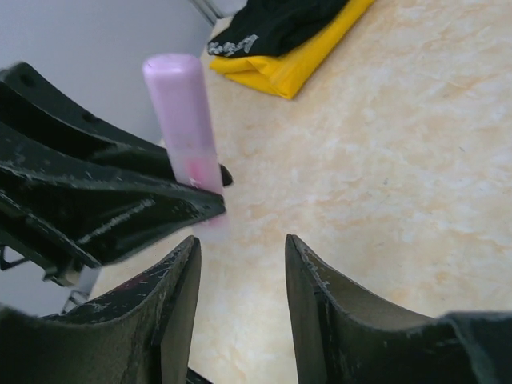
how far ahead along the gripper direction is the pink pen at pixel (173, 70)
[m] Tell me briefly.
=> Something like 0.041 meters.
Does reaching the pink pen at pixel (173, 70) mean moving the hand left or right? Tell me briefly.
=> Looks like left.
